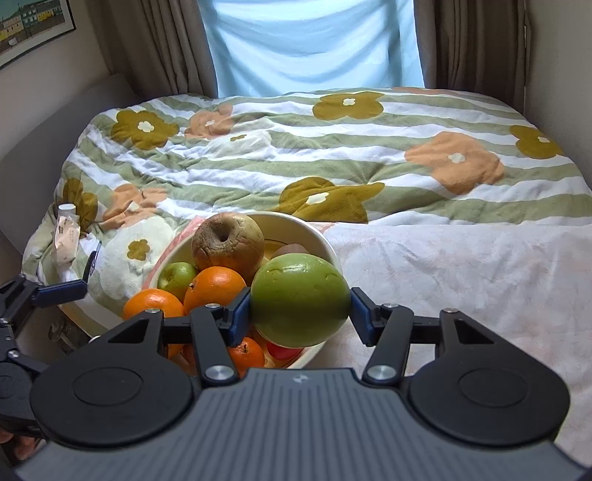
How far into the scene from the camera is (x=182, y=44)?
44.09 inches

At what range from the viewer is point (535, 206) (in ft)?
1.569

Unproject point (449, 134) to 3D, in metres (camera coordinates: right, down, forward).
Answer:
(0.464, -0.285, 0.725)

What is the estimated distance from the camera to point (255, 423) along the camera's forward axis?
4.2cm

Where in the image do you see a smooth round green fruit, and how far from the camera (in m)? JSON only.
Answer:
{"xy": [299, 300], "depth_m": 0.116}

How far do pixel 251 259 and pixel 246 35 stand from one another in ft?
4.696

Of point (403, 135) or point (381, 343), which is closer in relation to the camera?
point (381, 343)

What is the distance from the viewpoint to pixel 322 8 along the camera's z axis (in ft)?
3.435

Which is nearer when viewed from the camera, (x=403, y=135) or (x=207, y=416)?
(x=207, y=416)

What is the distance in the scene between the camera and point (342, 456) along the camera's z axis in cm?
3.4

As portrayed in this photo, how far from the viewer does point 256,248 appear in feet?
0.837

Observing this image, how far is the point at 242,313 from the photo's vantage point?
4.31 inches

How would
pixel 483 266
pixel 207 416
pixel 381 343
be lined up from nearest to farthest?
pixel 207 416
pixel 381 343
pixel 483 266

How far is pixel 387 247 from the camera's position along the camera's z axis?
28.3 cm

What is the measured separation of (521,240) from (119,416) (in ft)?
1.213

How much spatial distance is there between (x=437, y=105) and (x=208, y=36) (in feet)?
4.029

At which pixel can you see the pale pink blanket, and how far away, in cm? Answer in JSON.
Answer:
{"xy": [462, 281], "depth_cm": 23.3}

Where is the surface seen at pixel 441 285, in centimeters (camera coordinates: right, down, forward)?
(13.7, 5.7, 23.7)

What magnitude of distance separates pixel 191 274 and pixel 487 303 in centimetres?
28.2
